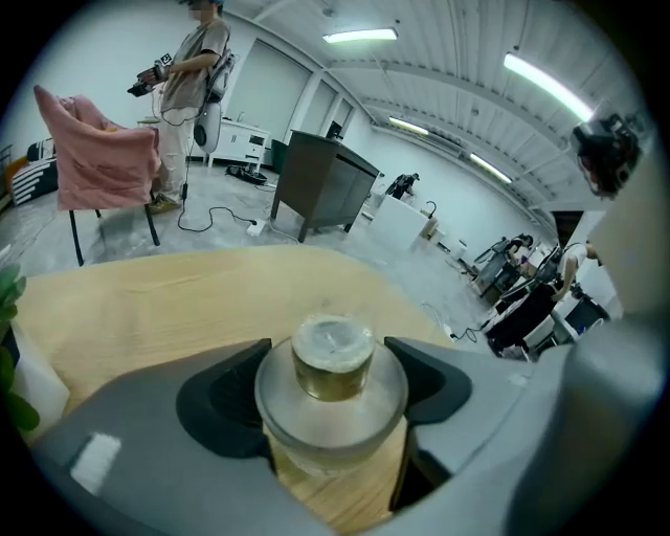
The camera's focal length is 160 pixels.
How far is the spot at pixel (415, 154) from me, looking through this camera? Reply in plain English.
The depth at the spot at pixel (415, 154) is 424 cm.
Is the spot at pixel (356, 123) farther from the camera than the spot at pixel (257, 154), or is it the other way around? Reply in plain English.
Between the spot at pixel (356, 123) and the spot at pixel (257, 154), the more distant from the lens is the spot at pixel (356, 123).
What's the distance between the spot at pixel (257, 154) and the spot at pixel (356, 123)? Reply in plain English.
The straight-line distance between the spot at pixel (257, 154) and the spot at pixel (356, 123) is 369 cm.
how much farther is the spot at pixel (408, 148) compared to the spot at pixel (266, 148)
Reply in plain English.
The spot at pixel (408, 148) is more remote from the camera than the spot at pixel (266, 148) by 134 cm.
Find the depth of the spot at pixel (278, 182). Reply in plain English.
Looking through the camera, the spot at pixel (278, 182) is about 118 cm away.
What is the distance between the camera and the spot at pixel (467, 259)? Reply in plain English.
Measured from the camera, the spot at pixel (467, 259) is 429 cm away.
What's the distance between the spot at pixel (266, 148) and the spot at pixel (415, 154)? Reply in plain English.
The distance of the spot at pixel (266, 148) from the spot at pixel (415, 154) is about 455 cm.
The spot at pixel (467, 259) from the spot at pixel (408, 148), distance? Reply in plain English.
Measured in 3D, the distance from the spot at pixel (467, 259) to the spot at pixel (408, 148) is 419 cm.
